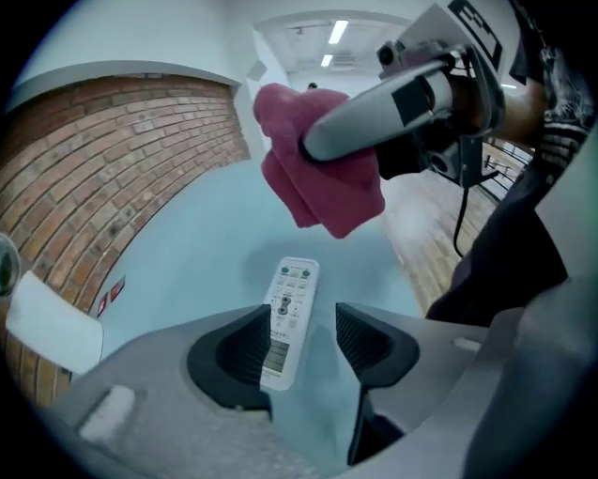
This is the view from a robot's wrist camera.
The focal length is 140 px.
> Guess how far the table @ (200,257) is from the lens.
22.4 cm
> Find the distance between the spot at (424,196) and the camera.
142.7 cm
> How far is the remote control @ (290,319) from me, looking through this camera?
12.1 cm
